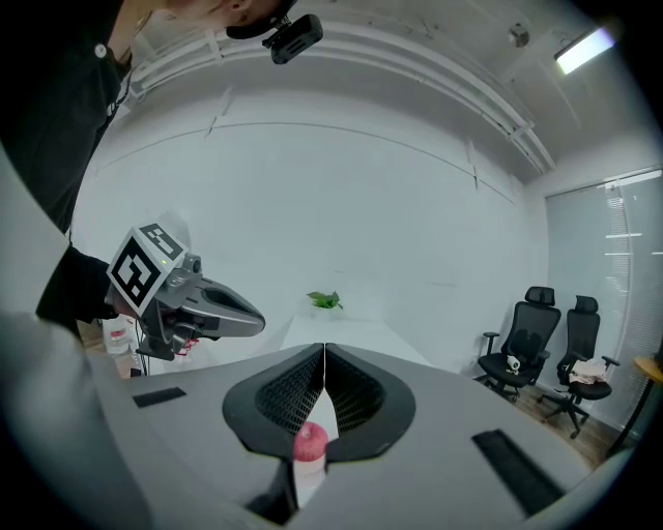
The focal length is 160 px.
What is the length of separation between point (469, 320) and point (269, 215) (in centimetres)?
188.0

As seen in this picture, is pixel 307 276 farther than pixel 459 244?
No

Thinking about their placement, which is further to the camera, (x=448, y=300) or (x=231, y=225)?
(x=448, y=300)

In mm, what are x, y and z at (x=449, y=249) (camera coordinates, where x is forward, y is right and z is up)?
(1084, 932, 109)

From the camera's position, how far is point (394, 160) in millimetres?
1019

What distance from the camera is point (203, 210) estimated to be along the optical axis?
2.963 feet

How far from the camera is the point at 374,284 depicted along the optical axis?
1030 millimetres

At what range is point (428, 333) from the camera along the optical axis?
108.4cm

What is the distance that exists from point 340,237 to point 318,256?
0.18m

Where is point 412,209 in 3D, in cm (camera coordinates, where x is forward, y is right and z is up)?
(104.3, 58.8, 39.6)

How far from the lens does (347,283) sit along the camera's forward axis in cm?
101.2

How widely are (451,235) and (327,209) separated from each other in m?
1.00

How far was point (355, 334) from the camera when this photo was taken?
803 mm

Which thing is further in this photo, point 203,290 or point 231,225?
point 231,225

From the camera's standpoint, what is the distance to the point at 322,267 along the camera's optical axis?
99.4 cm

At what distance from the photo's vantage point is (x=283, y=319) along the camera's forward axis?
981 millimetres

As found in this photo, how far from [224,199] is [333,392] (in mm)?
1240
